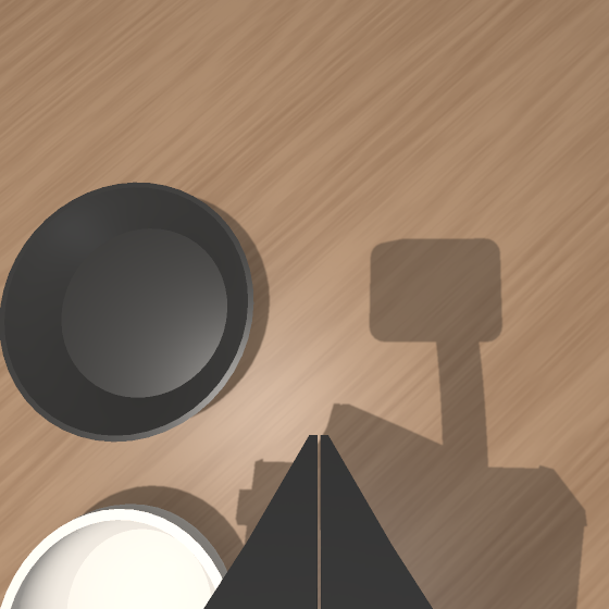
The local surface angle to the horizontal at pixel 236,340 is 50°.
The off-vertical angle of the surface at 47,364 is 40°.
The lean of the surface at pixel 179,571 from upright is 90°.
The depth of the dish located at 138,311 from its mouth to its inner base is 1.6 cm.
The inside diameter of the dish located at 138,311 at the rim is 10.8 cm.
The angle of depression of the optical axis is 80°.
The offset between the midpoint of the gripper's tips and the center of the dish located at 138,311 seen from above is 9.9 cm.
